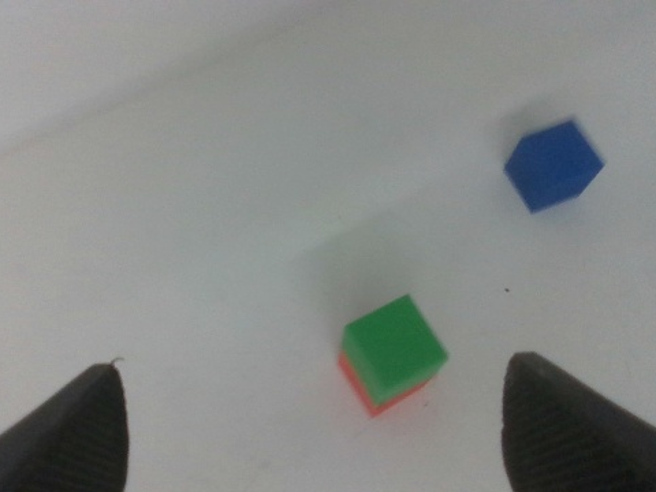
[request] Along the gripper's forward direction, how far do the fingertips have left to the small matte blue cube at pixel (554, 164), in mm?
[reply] 393 mm.
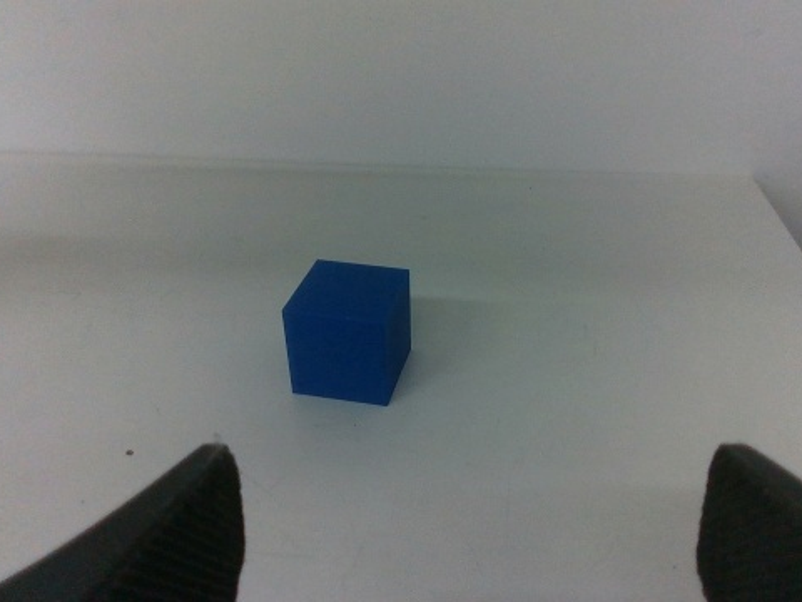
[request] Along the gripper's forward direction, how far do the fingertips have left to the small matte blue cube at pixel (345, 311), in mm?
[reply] 230 mm.
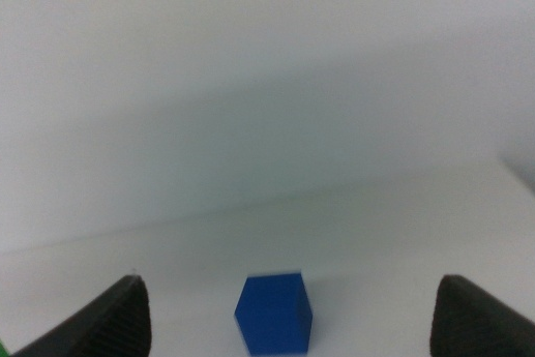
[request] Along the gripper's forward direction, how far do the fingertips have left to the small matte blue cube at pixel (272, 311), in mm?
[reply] 210 mm.
